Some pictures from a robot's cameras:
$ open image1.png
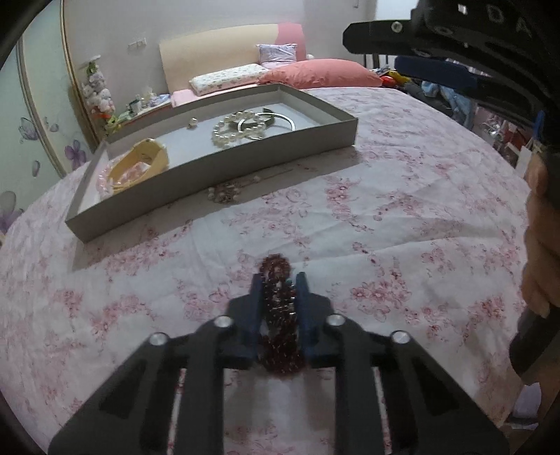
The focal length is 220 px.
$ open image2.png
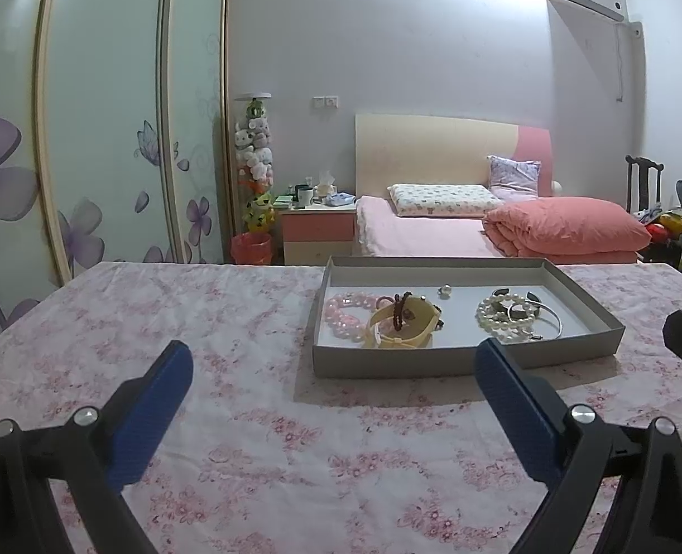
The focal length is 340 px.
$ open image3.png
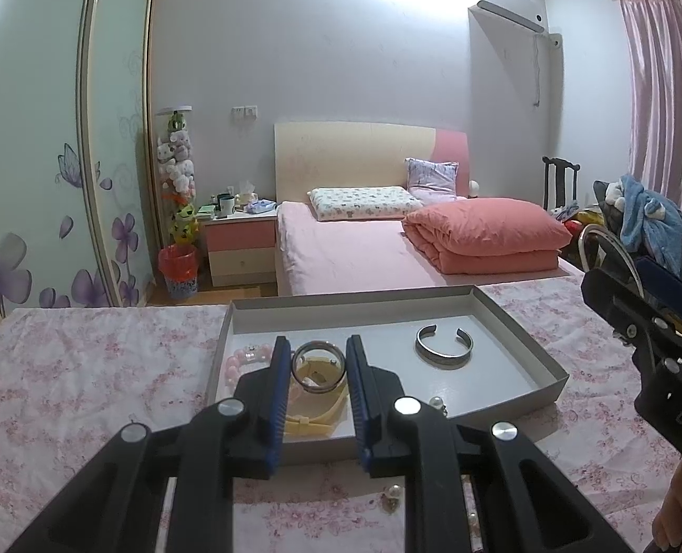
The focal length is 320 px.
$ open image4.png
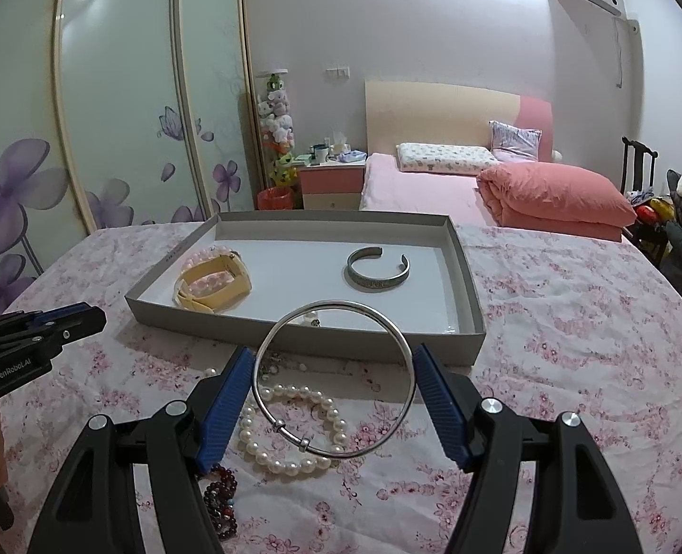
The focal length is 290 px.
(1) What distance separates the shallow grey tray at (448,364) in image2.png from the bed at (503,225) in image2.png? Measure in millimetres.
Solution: roughly 1317 mm
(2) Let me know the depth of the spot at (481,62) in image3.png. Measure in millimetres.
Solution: roughly 2028 mm
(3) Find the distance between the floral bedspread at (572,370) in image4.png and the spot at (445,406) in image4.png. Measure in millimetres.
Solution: roughly 187 mm
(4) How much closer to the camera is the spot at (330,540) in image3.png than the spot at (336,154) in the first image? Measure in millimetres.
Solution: 60 mm
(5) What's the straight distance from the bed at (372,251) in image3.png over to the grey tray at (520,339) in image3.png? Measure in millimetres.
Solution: roughly 1129 mm
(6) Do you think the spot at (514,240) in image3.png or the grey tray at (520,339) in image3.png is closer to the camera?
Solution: the grey tray at (520,339) in image3.png
